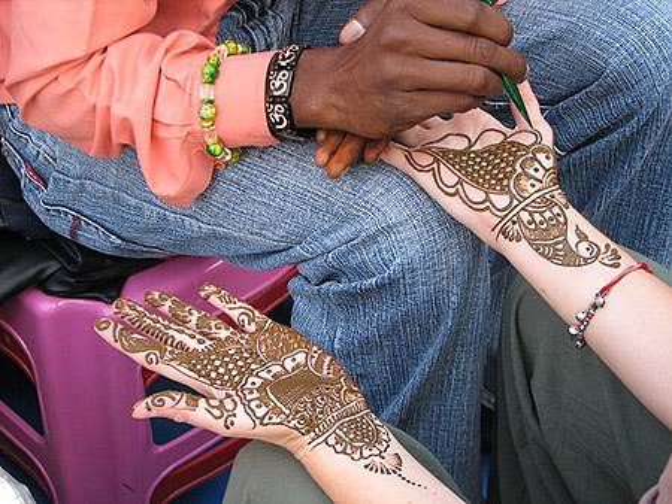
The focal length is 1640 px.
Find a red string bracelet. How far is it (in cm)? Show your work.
Location: (599, 303)
Edges: (572, 340), (638, 263)
Size in the image = sqrt((638 - 572)^2 + (340 - 263)^2) = 101 px
True size ≈ 5.9 cm
Depth = focal length * true size / size in the image = 1640 * 5.9 / 101 = 95.8 cm
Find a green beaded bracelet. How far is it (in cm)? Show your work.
Location: (209, 102)
Edges: (218, 163), (220, 43)
Size in the image = sqrt((220 - 218)^2 + (163 - 43)^2) = 120 px
True size ≈ 7.3 cm
Depth = focal length * true size / size in the image = 1640 * 7.3 / 120 = 99.8 cm
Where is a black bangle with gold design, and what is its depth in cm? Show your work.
Location: (284, 94)
Edges: (282, 49), (284, 139)
Size in the image = sqrt((284 - 282)^2 + (139 - 49)^2) = 90 px
True size ≈ 5.5 cm
Depth = focal length * true size / size in the image = 1640 * 5.5 / 90 = 100.2 cm
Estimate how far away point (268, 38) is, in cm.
113.4
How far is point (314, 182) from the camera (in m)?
1.039
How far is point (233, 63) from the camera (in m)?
1.005
